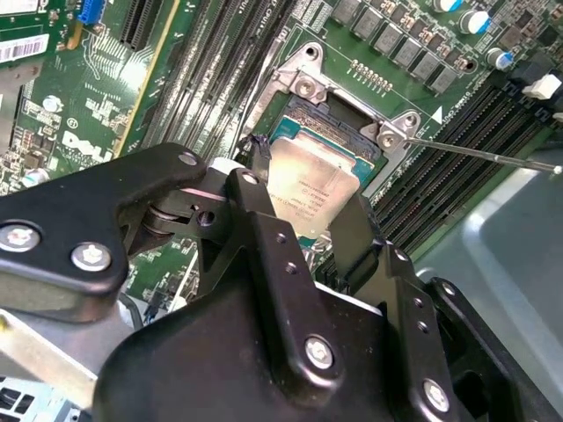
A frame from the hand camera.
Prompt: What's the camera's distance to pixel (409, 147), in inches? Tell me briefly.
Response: The depth of pixel (409, 147) is 6.6 in.

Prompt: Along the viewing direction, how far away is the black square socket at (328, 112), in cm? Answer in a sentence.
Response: The black square socket at (328, 112) is at a depth of 16.3 cm.

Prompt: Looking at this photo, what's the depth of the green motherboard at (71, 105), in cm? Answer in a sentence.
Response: Seen from the camera, the green motherboard at (71, 105) lies at a depth of 16.6 cm.

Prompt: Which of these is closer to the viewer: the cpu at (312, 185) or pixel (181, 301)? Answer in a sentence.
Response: The cpu at (312, 185) and pixel (181, 301) differ in depth, and the closer of them is the cpu at (312, 185).

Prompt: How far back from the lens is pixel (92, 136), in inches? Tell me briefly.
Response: Pixel (92, 136) lies at roughly 6.9 in from the camera.

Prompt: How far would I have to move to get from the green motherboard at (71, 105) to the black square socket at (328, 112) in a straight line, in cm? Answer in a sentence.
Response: The distance from the green motherboard at (71, 105) to the black square socket at (328, 112) is 12.3 cm.

